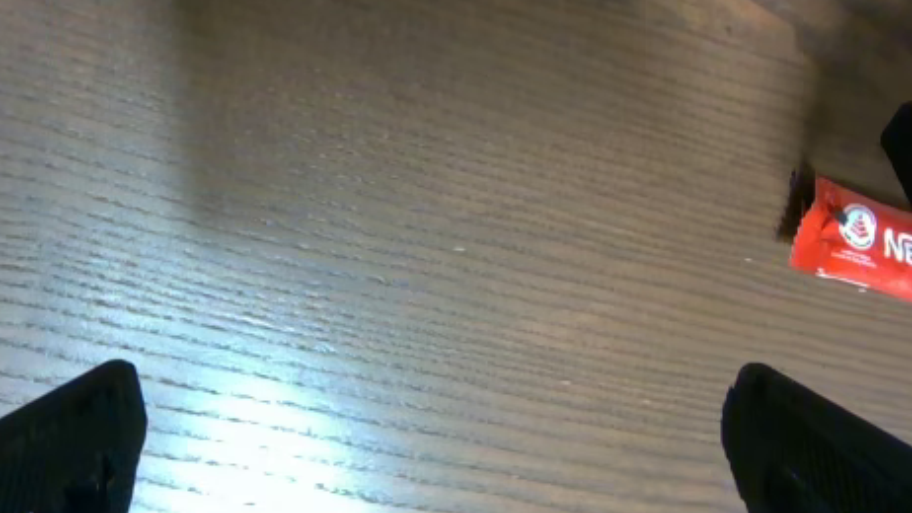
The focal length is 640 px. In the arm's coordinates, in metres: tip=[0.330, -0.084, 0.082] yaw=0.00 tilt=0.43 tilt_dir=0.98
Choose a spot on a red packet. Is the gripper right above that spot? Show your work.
Red packet: at (861, 247)
Where the gripper would land: (346, 254)
Gap right in the image ≈ 0.176 m
Gap up in the image ≈ -0.003 m
Image right, in the arm's axes = (cos(yaw), sin(yaw)) = (cos(0.00), sin(0.00)) = (1.000, 0.000)
Image up, in the arm's axes = (-sin(yaw), cos(yaw)) = (0.000, 1.000)
Move = gap right × image right + gap up × image up = 0.176 × (1.000, 0.000) + (-0.003) × (0.000, 1.000) = (0.176, -0.003) m
Target = tip + move = (0.330, -0.084) + (0.176, -0.003) = (0.506, -0.087) m
Distance to move = √(0.176² + (-0.003)²) = 0.176 m
Lined up (within 0.02 m)? 0.176 ≥ 0.02, so no
